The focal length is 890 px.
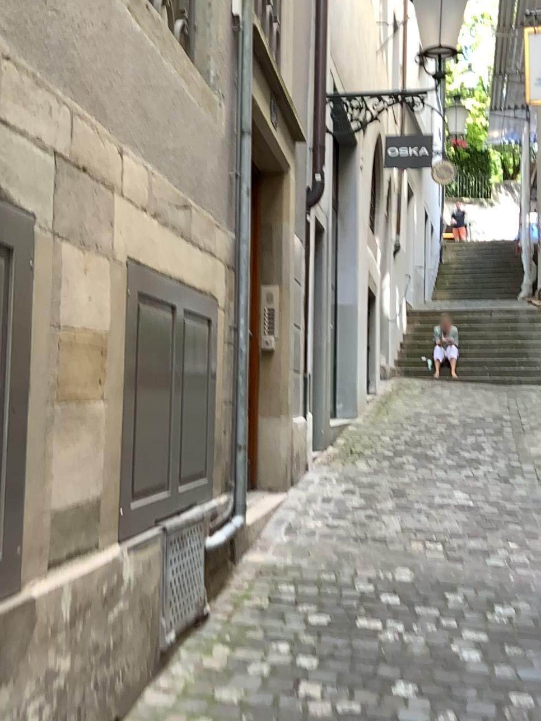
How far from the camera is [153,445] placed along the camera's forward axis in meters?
3.07

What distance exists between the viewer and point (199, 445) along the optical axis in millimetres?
3660

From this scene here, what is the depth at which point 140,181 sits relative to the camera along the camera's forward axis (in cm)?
290

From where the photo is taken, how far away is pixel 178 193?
3.32 metres

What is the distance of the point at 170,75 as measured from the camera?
3.22 m

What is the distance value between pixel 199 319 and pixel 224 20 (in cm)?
153

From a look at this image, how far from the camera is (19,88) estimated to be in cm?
204

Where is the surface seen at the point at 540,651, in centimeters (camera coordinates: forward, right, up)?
(330, 100, -108)

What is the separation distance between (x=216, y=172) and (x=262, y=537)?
6.31ft

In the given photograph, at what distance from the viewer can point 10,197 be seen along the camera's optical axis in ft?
6.55

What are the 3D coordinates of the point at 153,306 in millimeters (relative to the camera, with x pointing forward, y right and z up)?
(3066, -400, 185)

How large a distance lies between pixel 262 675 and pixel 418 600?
1.02 m

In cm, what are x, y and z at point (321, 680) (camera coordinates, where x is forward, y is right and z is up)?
(300, 17, -107)

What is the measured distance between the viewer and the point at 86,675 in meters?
2.42

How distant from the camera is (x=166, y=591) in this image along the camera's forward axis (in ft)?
10.2
